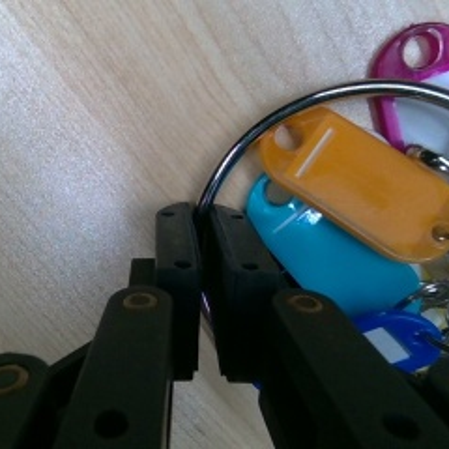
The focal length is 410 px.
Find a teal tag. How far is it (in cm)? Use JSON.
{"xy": [322, 253], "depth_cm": 9.8}
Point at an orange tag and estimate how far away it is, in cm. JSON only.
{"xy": [354, 184], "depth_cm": 9.2}
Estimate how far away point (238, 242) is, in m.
0.078
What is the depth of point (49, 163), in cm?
10.3
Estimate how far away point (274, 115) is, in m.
0.095
